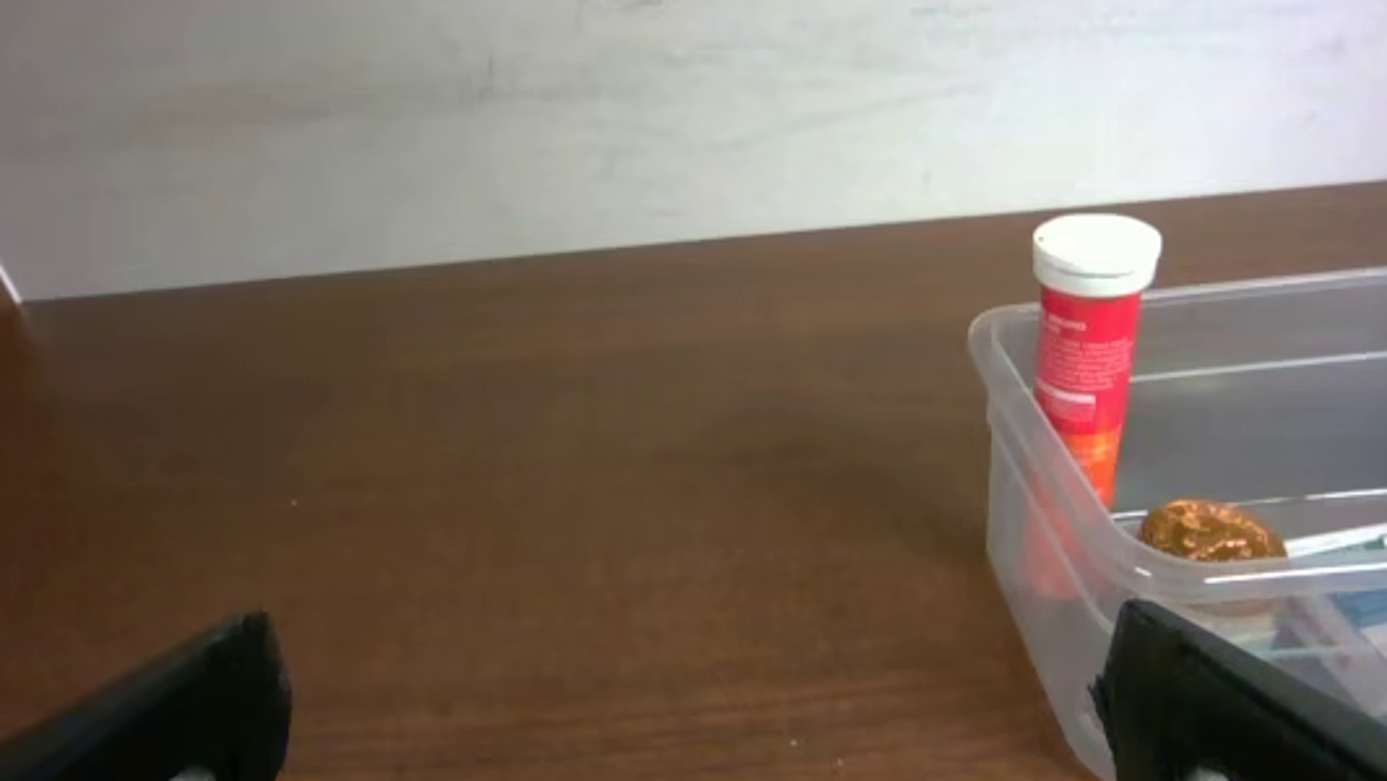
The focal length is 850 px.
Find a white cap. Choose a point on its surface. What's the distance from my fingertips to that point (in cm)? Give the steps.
Where the fingertips would meet: pixel (693, 652), depth ≈ 9.5 cm
White cap: pixel (1096, 248), depth ≈ 24.2 cm
Forward = object depth − fingertip depth = 24.2 − 9.5 = 14.7 cm
Right of the fingertips ≈ 11.5 cm
Down from the fingertips ≈ -6.4 cm
Straight-line distance = √(forward² + right² + down²) = √(14.7² + 11.5² + (-6.4)²) = 19.7 cm
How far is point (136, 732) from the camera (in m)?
0.071
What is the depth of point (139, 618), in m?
0.343
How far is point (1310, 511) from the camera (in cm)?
33.2
